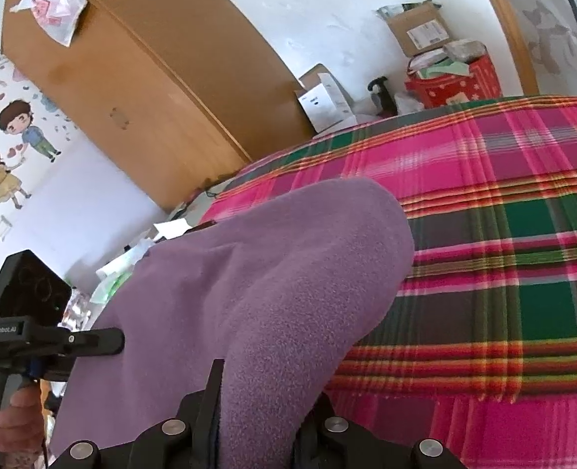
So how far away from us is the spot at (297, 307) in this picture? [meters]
0.100m, roughly.

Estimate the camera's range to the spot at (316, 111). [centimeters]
About 130.5cm.

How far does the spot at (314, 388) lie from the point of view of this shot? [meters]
0.086m, roughly.

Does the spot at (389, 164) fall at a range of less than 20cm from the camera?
No.

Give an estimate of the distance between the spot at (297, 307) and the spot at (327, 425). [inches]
It's about 1.6in.

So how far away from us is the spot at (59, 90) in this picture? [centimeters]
Estimated at 111.5cm.

